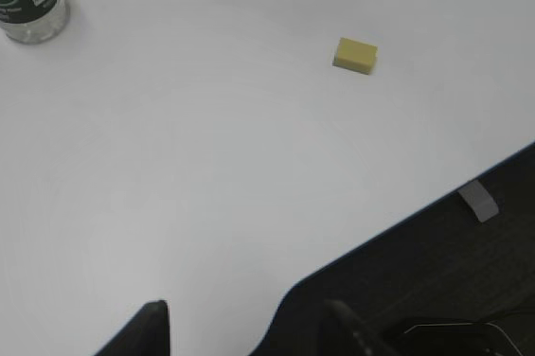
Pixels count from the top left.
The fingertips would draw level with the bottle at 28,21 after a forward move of 0.30 meters.
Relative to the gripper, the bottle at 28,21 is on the left.
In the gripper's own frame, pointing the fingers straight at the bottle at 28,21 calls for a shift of 0.16 meters left and 0.08 meters up.
